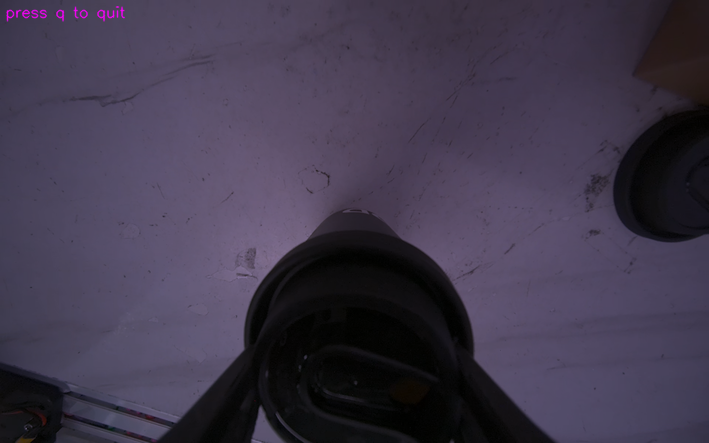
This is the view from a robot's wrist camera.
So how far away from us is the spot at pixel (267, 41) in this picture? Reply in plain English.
The depth of the spot at pixel (267, 41) is 0.175 m.

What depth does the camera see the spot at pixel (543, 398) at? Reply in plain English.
The camera's distance to the spot at pixel (543, 398) comes out to 0.236 m.

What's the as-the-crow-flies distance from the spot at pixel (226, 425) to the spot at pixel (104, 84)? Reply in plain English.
Taking depth into account, the spot at pixel (226, 425) and the spot at pixel (104, 84) are 0.238 m apart.

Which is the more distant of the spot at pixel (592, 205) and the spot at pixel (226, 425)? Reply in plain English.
Comparing the spot at pixel (226, 425) and the spot at pixel (592, 205), the more distant object is the spot at pixel (592, 205).

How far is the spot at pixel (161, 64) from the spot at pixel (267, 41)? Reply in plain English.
The segment joining the spot at pixel (161, 64) and the spot at pixel (267, 41) has a length of 0.080 m.

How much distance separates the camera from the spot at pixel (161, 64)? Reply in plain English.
The spot at pixel (161, 64) has a depth from the camera of 0.180 m.

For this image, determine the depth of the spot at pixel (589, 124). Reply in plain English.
Relative to the camera, the spot at pixel (589, 124) sits at a depth of 0.180 m.

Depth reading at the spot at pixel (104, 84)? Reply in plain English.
The distance from the camera to the spot at pixel (104, 84) is 0.185 m.

